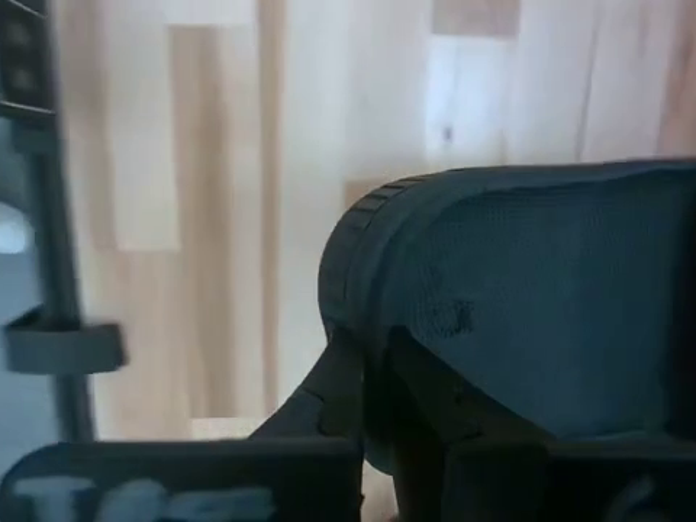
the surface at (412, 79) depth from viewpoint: 25.0 centimeters
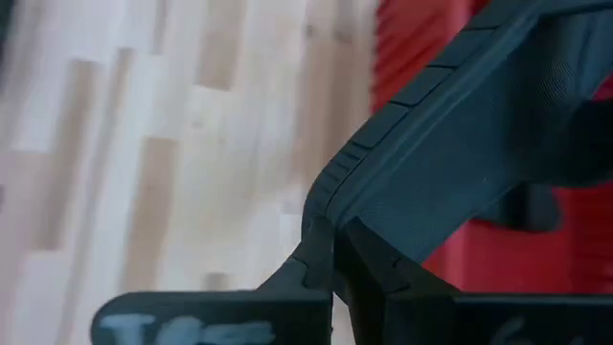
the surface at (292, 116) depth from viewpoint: 42.7 centimeters
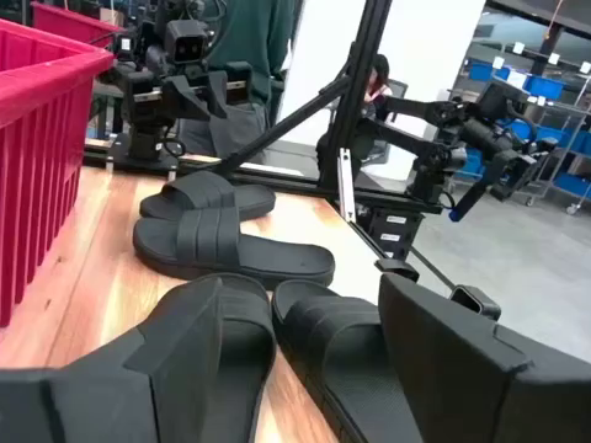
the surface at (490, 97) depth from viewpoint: 79.3 centimeters
